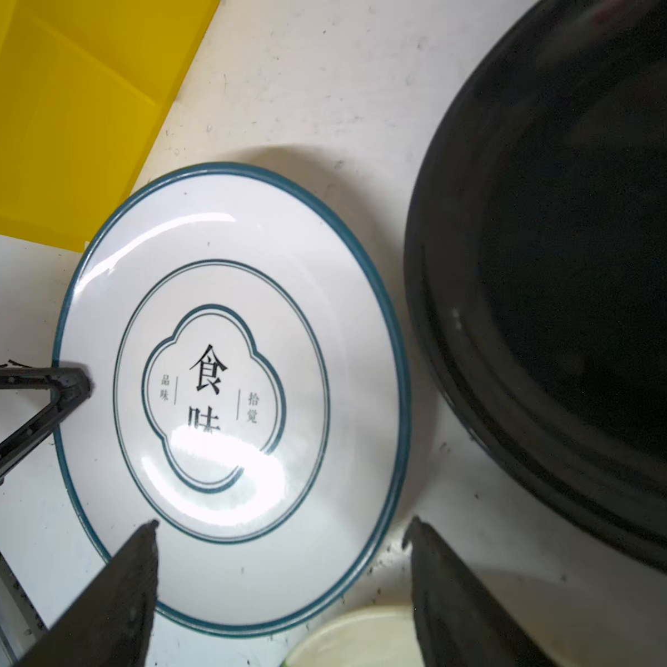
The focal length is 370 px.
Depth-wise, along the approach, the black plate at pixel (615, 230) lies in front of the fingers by 4.1 cm.
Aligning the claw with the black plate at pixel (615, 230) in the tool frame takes 9.0 cm right and 6.5 cm up.
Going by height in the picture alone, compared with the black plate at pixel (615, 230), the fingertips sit lower.
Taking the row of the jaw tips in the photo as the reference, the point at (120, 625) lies below it.
